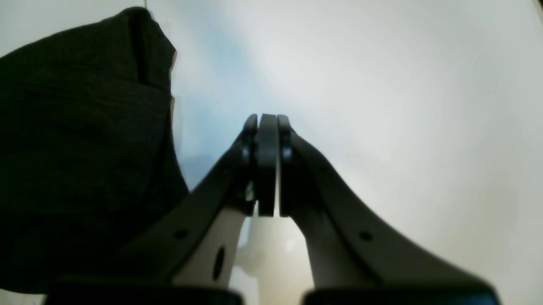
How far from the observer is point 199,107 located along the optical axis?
0.646 feet

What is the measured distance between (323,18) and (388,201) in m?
0.163

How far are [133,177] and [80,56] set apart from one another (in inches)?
4.35

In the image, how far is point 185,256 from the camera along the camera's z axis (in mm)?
51

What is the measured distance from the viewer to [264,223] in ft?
0.661

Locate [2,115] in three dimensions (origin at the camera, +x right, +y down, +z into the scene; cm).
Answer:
(-23.2, -3.3, 19.5)

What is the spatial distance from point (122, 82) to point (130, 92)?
11 millimetres

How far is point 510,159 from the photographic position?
0.634 ft

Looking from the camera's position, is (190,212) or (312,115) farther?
(312,115)

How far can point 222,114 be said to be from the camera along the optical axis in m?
0.197

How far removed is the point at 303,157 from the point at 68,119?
0.216m

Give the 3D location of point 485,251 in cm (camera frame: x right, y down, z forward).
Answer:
(18.5, 8.6, 19.8)

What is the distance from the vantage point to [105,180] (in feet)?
0.655

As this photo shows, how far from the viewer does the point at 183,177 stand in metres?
0.200

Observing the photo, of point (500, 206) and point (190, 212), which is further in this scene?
point (500, 206)

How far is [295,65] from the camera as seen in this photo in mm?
193

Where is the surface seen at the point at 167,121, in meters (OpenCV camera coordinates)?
(-0.089, -0.027, 0.197)

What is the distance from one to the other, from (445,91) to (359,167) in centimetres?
9.4

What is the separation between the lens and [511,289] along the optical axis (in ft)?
0.656

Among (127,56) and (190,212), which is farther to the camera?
(127,56)

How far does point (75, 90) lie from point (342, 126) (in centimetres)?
22.7
